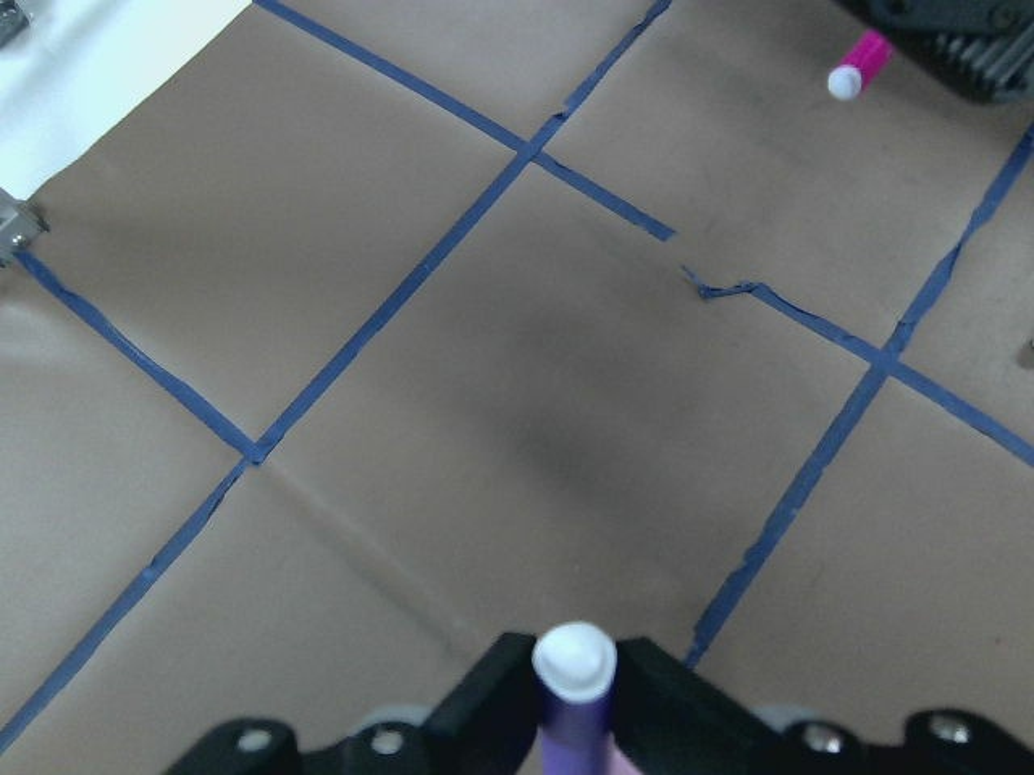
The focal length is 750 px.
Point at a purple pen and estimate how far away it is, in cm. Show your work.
Position in the image: (575, 654)
Endpoints: (543, 698), (609, 698)
Span in the image = 609 - 543 = 66 px
True span ≈ 1.2 cm
Depth = focal length × true span / span in the image = 750 × 1.2 / 66 = 13.6 cm
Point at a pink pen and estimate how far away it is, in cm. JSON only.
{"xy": [863, 63], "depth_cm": 32.2}
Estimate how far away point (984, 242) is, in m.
0.419
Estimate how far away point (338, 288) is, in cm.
43.7
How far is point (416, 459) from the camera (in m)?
0.398
